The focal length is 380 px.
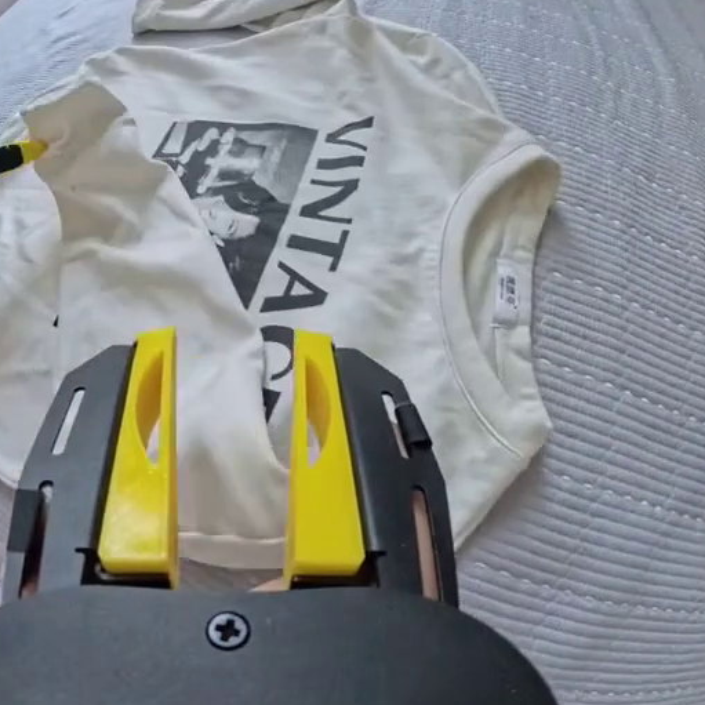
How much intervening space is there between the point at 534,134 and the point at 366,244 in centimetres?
17.8

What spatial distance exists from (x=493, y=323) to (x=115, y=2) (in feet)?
2.639

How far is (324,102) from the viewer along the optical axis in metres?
0.289

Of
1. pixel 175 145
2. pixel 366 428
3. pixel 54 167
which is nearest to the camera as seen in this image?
pixel 366 428

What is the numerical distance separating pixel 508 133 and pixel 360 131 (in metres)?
0.112

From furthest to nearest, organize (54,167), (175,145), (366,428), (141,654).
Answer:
1. (175,145)
2. (54,167)
3. (366,428)
4. (141,654)

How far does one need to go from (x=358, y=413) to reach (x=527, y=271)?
0.649 feet

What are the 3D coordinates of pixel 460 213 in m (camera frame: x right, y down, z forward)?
(0.073, -0.086, 0.240)

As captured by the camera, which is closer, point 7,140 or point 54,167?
point 54,167

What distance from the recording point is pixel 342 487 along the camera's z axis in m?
0.075

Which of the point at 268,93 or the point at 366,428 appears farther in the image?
the point at 268,93

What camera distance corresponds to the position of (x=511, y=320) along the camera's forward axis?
0.752 feet

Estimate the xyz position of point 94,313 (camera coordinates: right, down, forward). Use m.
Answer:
(-0.186, -0.027, 0.236)

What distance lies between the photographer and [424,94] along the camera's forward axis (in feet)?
0.876

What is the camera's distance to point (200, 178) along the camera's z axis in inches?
10.75

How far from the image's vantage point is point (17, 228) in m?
0.268

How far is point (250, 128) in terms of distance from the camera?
286 mm

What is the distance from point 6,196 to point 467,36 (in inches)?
20.94

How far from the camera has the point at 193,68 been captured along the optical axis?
31.3 cm

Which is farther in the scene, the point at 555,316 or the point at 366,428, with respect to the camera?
the point at 555,316

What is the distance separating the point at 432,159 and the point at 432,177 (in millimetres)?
16

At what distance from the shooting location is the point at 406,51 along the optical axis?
11.52 inches

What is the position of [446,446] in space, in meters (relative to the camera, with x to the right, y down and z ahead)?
(0.051, 0.049, 0.204)
